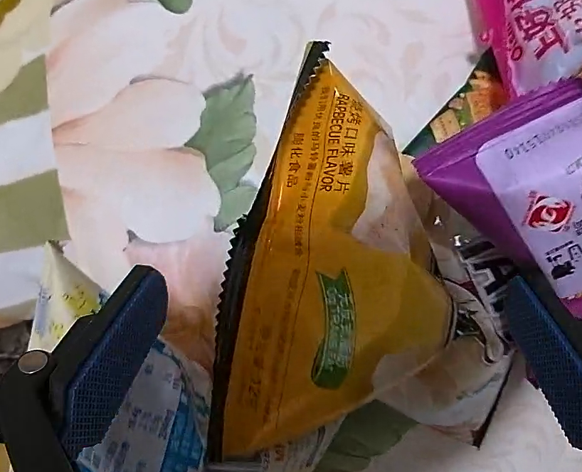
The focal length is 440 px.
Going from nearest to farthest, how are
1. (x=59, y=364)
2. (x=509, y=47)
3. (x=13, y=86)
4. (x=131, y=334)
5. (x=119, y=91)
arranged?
(x=59, y=364) < (x=131, y=334) < (x=509, y=47) < (x=119, y=91) < (x=13, y=86)

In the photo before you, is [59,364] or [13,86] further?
[13,86]

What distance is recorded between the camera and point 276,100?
196mm

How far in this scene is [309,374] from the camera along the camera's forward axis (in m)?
0.11

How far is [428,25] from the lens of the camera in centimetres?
19.5

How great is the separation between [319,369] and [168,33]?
0.18 metres

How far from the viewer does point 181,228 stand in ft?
0.63

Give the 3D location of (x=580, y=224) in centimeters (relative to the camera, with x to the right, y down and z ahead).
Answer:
(7.2, 0.0, 9.3)

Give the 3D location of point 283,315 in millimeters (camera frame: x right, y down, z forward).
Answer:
(-2, 21, 113)

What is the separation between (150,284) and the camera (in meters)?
0.11

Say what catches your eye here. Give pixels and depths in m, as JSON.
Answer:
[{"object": "orange barbecue-flavour chip bag", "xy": [331, 258], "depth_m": 0.112}, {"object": "black-and-white striped packet", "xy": [481, 286], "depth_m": 0.116}, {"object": "blue-and-white printed packet", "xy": [146, 457], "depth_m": 0.101}]

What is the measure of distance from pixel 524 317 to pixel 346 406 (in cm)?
5.2

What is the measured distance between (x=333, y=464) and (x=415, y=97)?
0.18 metres

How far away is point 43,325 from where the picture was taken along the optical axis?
0.374 feet

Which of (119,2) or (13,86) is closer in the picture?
(119,2)

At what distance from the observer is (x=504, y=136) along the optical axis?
10.1cm

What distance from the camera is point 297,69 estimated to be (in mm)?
197

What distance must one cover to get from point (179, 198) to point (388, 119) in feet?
0.34
